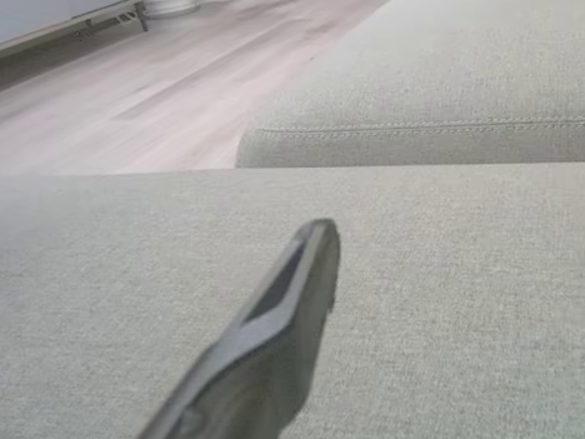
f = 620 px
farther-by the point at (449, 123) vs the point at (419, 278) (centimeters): 28
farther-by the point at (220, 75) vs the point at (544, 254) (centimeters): 193
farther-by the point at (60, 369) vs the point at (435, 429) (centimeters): 8
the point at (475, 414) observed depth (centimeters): 18
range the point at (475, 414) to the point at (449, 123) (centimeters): 39
